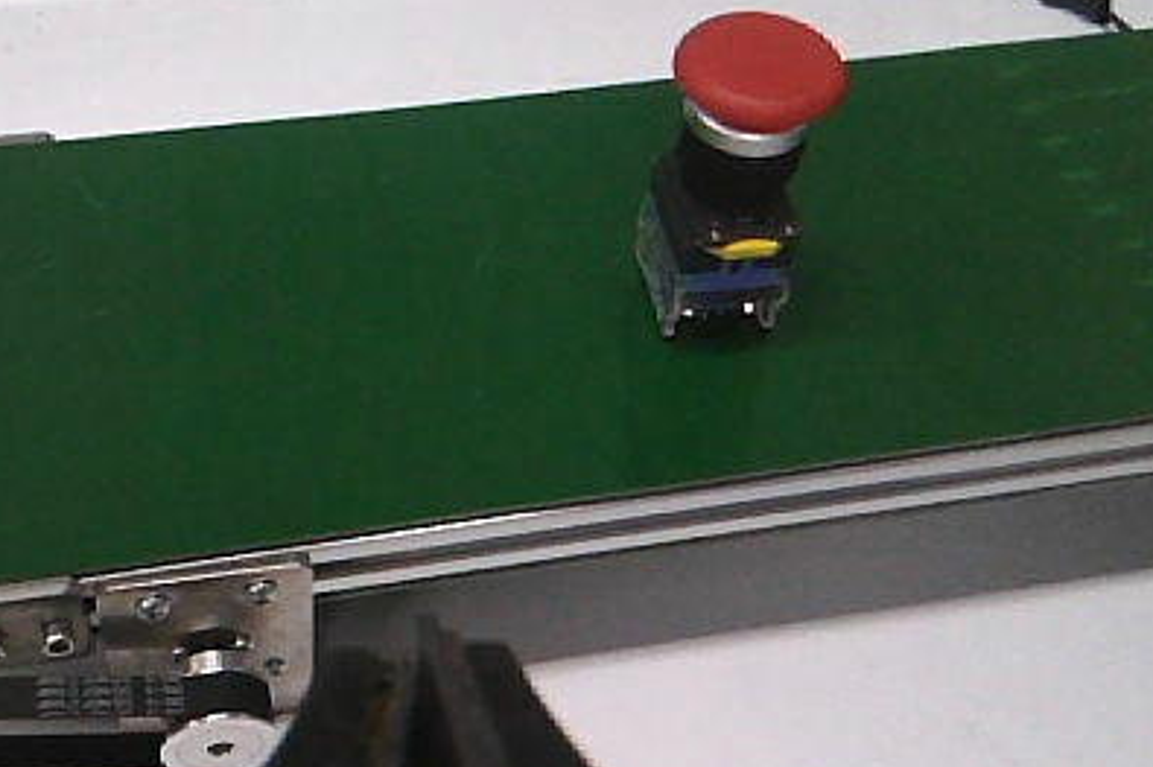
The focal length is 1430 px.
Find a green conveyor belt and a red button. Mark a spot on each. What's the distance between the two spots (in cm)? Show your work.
Green conveyor belt: pixel (109, 354), depth ≈ 36.1 cm
Red button: pixel (760, 71), depth ≈ 30.9 cm
Gap in the image plane ≈ 16.2 cm
Depth gap = 36.1 - 30.9 = 5.2 cm
Straight-line distance = √(gap in the image plane² + depth gap²) = √(16.2² + 5.2²) = 17.0 cm
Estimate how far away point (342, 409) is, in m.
0.35
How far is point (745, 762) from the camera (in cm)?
36.8
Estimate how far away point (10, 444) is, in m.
0.34
